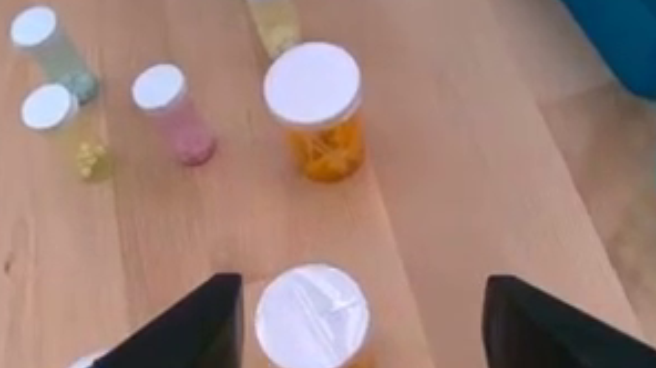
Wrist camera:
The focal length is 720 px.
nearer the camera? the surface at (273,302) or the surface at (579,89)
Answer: surface at (273,302)
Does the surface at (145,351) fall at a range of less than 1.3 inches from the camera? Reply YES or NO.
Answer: NO.
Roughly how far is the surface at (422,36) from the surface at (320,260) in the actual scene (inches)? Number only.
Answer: 5.8
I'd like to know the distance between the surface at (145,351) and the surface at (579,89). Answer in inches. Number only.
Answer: 14.0
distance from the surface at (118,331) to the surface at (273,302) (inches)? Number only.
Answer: 4.5
